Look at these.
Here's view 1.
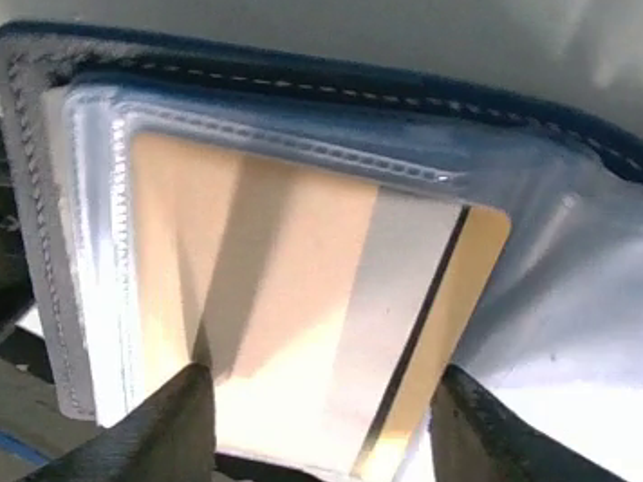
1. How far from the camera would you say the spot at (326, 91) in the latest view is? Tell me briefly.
4.3 inches or so.
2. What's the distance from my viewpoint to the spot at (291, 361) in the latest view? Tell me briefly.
Roughly 5.4 inches.
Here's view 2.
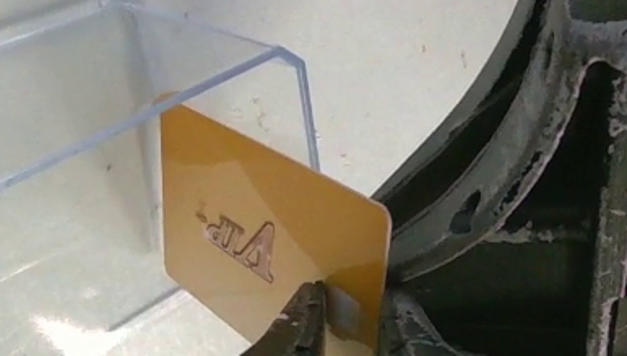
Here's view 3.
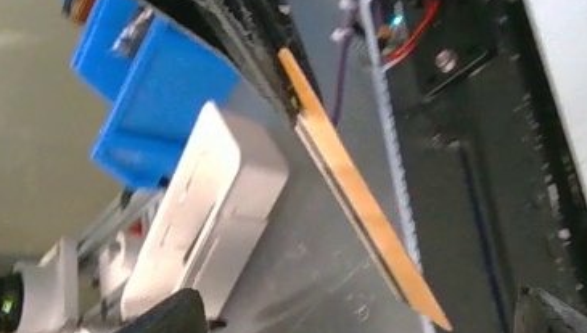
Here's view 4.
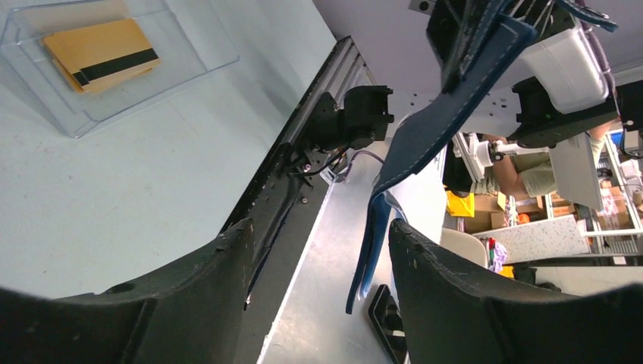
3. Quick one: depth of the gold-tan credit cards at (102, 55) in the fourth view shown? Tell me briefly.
Approximately 12.9 inches.
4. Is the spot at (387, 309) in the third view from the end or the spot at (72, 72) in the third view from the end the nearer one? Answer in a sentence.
The spot at (387, 309) in the third view from the end is closest.
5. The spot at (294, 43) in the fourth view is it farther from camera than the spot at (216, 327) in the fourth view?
yes
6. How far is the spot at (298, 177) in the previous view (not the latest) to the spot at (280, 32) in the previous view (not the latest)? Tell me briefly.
18.0 inches or so.
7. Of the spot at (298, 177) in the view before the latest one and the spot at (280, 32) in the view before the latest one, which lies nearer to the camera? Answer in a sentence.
The spot at (280, 32) in the view before the latest one sits closer.
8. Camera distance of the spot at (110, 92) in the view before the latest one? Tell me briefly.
33.1 inches or so.
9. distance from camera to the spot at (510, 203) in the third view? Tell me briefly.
Depth: 17.1 inches.
